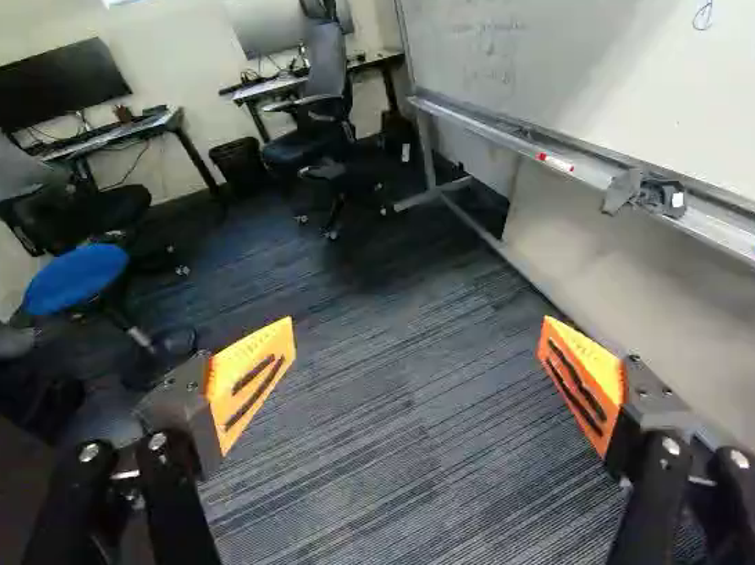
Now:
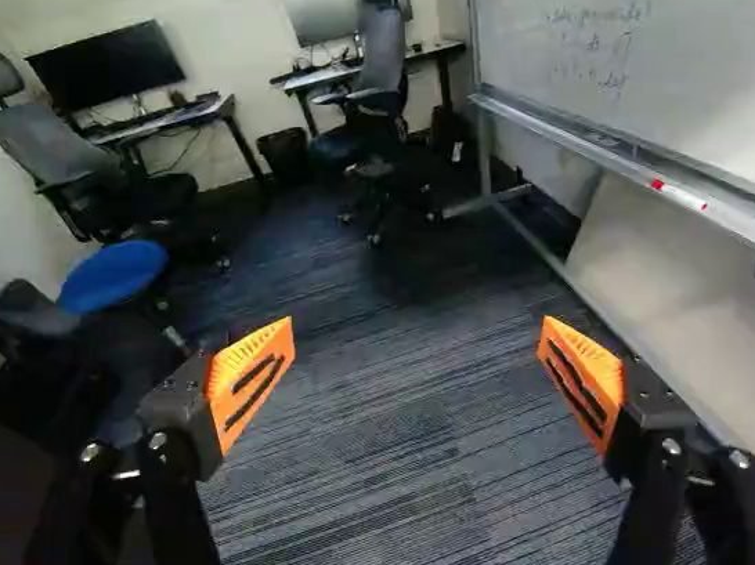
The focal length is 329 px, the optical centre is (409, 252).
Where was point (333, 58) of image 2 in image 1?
[281, 69]
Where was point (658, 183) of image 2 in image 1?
[543, 155]
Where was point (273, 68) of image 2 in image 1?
[221, 80]
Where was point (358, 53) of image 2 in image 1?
[305, 63]
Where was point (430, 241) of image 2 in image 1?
[384, 233]
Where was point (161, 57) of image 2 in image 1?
[105, 73]
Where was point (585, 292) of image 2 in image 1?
[517, 262]
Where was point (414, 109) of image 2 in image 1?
[360, 114]
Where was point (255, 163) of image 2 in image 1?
[208, 174]
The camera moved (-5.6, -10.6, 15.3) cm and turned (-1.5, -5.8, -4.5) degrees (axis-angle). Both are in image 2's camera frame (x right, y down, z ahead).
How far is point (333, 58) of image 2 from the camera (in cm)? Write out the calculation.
Same point in image 1: (281, 69)
Lens distortion: small
With the camera's turn undone = (281, 69) rotated by (1.5, 5.8, 4.5) degrees = (331, 55)
Shift in y = 55 - 58 = -3 px, too small to triangulate
Depth by eye ≈ 250.6 cm
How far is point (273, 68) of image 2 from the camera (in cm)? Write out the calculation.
Same point in image 1: (221, 80)
Lens distortion: small
With the camera's turn undone = (221, 80) rotated by (1.5, 5.8, 4.5) degrees = (274, 65)
Shift in y = 65 - 68 = -3 px, too small to triangulate
Depth by eye ≈ 245.6 cm
